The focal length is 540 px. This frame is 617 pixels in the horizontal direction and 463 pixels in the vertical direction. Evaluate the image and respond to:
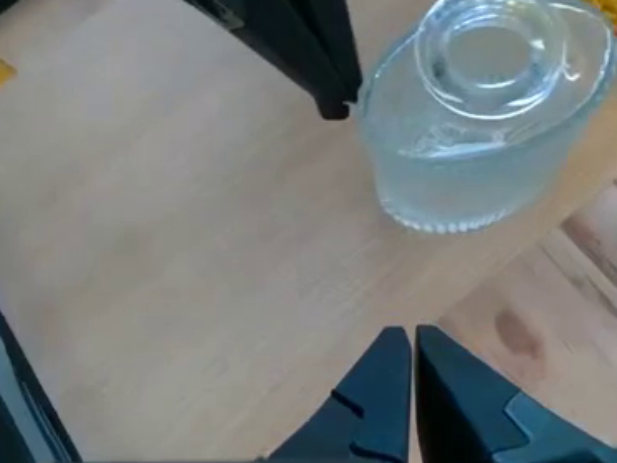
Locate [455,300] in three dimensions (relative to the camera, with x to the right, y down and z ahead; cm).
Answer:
(5.3, 2.5, 18.7)

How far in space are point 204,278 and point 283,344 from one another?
4.1cm

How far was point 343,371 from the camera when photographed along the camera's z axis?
19.1 centimetres

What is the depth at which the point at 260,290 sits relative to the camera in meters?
0.205

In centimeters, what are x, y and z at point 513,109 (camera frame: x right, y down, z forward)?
(4.8, -2.9, 12.4)

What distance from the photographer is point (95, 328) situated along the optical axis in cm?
21.6

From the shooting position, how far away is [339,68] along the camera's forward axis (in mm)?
143

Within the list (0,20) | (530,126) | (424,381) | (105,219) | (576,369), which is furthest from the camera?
(0,20)

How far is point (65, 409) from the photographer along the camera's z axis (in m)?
0.210

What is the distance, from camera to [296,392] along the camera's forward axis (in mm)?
193

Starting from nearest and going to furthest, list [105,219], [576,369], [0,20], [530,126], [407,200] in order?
[530,126] → [407,200] → [105,219] → [576,369] → [0,20]

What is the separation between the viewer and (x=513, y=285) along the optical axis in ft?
1.050

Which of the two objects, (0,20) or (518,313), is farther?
(0,20)

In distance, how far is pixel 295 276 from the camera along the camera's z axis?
8.01 inches

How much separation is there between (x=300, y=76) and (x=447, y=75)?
0.125ft

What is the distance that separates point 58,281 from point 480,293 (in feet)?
0.754

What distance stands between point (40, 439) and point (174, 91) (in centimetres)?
14.2

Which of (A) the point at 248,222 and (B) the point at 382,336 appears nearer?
(B) the point at 382,336

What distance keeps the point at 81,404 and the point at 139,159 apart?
9.9cm

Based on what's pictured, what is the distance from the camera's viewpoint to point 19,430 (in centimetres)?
18.0

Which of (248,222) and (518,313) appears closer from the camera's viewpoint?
(248,222)

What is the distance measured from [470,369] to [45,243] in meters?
0.201

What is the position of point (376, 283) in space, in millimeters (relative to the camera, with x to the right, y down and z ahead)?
(25, 19, 196)
